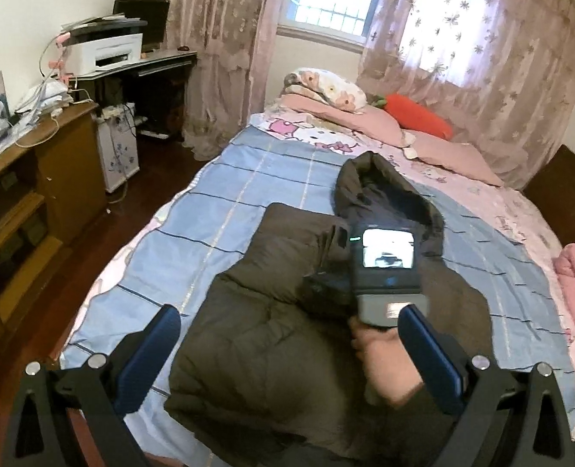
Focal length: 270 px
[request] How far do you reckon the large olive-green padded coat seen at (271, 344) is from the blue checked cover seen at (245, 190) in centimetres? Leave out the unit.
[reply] 44.6
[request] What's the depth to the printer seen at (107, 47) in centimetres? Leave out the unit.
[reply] 77.6
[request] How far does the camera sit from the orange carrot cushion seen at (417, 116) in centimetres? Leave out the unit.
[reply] 133.2
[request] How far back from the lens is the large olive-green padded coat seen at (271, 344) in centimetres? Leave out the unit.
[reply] 34.8
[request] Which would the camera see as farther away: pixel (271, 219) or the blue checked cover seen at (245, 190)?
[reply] blue checked cover seen at (245, 190)
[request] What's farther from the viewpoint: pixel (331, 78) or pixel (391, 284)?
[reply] pixel (331, 78)
